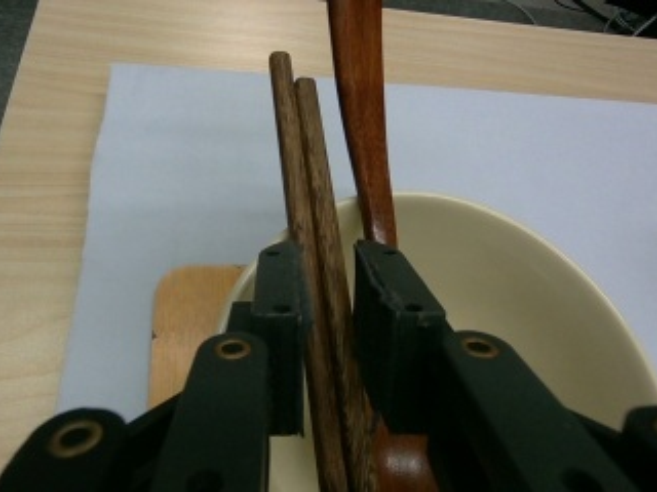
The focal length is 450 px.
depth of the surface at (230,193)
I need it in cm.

20.2 cm

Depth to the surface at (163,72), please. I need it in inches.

8.8 in

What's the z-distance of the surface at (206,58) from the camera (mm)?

262 mm

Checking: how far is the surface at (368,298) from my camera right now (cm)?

8.7 cm

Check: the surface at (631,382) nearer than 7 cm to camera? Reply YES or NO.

NO

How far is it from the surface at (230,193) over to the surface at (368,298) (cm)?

13.2 cm

